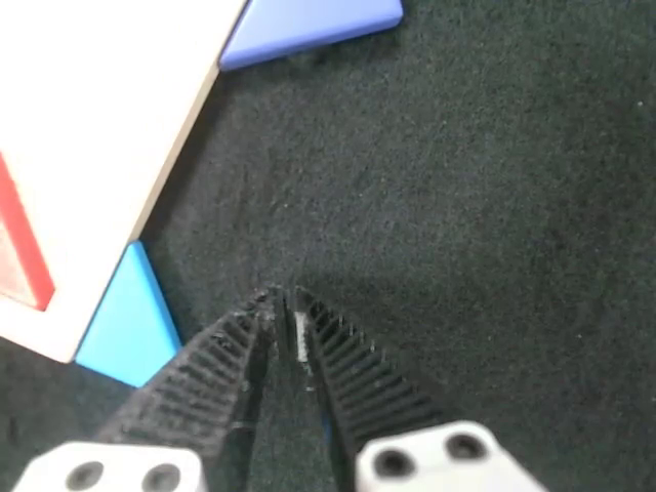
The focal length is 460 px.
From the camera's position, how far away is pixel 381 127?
130 millimetres

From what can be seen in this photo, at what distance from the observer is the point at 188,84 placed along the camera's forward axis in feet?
0.386

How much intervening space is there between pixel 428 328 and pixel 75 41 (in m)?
0.121

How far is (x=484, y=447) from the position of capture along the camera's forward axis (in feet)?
0.252

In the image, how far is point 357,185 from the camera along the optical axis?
0.131 metres

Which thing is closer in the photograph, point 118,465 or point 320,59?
point 118,465

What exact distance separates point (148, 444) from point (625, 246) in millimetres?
136

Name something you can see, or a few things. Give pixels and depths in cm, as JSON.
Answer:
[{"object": "light blue triangle", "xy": [124, 319], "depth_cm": 12.2}, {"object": "dark blue triangle", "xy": [309, 25], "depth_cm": 11.6}, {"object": "black table", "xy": [492, 154], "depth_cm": 13.3}]

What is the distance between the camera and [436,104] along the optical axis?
0.131m

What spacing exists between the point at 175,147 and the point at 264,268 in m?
0.040

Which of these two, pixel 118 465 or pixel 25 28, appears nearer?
pixel 118 465

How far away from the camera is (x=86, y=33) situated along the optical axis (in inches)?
4.59

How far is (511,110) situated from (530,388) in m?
0.082

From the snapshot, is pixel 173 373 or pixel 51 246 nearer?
pixel 173 373

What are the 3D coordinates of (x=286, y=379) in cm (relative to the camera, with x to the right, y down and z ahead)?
(-1.0, 4.1, 13.5)

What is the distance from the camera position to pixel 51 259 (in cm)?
12.0

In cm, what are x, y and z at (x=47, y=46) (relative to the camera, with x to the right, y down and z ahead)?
(-6.8, -4.8, 11.6)

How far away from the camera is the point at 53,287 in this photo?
120 mm
